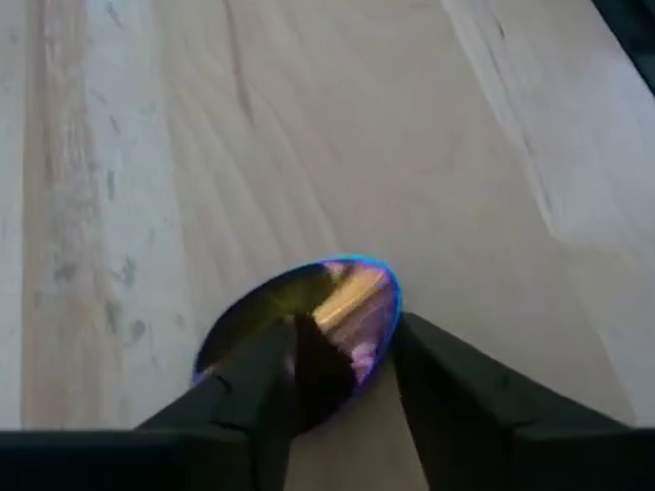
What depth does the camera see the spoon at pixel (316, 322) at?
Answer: ~3.9 inches.
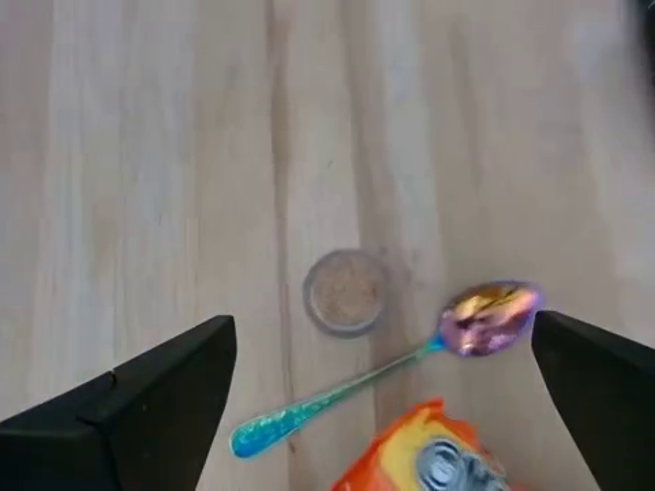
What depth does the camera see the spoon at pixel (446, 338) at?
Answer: ~9.6 inches.
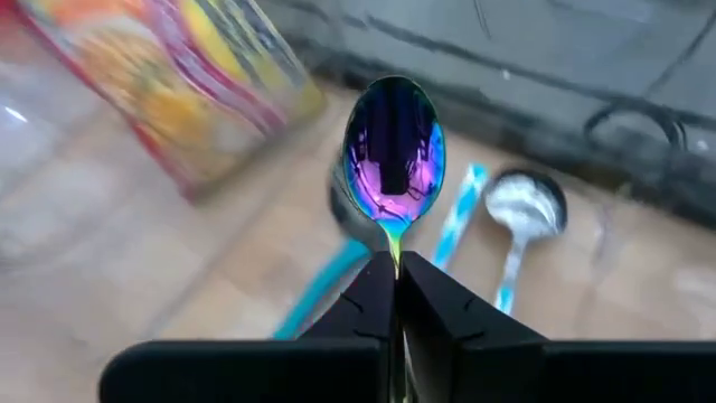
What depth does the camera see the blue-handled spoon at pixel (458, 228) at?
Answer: ~7.4 inches.
